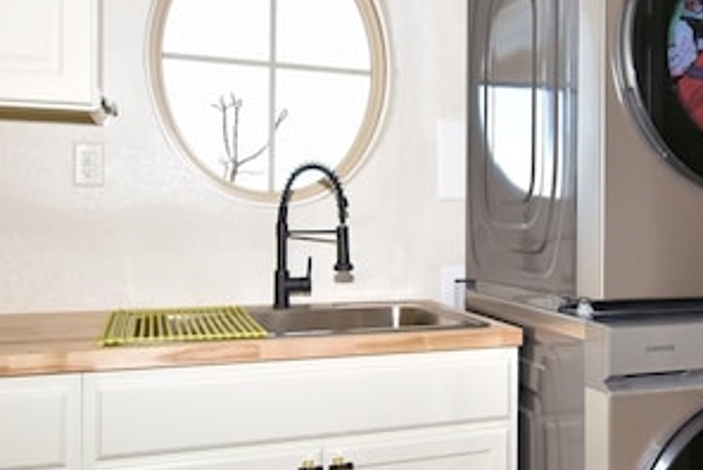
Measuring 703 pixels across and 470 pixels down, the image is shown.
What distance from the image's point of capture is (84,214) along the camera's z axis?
2138mm

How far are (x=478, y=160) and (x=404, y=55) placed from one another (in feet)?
1.38

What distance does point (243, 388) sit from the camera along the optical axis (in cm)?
162

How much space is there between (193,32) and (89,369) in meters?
1.17

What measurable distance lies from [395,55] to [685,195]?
1094 mm

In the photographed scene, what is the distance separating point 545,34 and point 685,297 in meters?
0.68

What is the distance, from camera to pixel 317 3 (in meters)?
2.40

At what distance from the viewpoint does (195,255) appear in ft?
7.25

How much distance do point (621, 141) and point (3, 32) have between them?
1368 millimetres

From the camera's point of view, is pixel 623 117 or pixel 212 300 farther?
pixel 212 300

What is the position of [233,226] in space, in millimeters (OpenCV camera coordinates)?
(-326, -26, 2238)

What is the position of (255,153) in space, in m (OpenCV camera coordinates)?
(-0.28, -0.25, 2.36)

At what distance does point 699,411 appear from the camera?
147 centimetres

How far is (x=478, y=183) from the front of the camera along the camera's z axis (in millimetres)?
2208

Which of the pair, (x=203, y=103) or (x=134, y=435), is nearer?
(x=134, y=435)

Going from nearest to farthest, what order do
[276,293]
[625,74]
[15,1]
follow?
[625,74] < [15,1] < [276,293]

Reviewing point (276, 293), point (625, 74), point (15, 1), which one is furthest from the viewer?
point (276, 293)

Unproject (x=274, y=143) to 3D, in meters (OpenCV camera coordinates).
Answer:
(-0.23, -0.28, 2.37)

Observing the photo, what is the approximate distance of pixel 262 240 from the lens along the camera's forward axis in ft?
7.42

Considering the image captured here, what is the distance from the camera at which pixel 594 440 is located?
4.87ft

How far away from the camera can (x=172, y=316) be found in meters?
2.07

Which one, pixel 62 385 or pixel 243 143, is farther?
pixel 243 143

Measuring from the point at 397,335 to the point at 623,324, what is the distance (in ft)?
1.61
